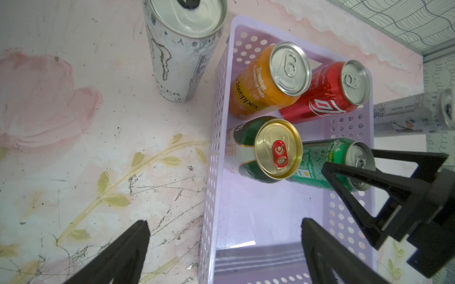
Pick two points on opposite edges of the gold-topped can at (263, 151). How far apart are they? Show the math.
Actual span ≈ 6.0 cm
Opposite edges: (261, 181), (266, 116)
Span in pixels = √((266 - 261)² + (181 - 116)²) = 65 px
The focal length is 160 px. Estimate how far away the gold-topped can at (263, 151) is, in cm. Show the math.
Distance from the camera = focal length · actual span / span in pixels = 160 · 6.0 / 65 = 14.8 cm
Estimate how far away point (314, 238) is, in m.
0.082
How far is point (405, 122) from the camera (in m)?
0.237
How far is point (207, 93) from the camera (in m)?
0.256
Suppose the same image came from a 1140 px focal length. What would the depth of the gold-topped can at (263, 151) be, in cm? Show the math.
Distance from the camera = focal length · actual span / span in pixels = 1140 · 6.0 / 65 = 105.2 cm
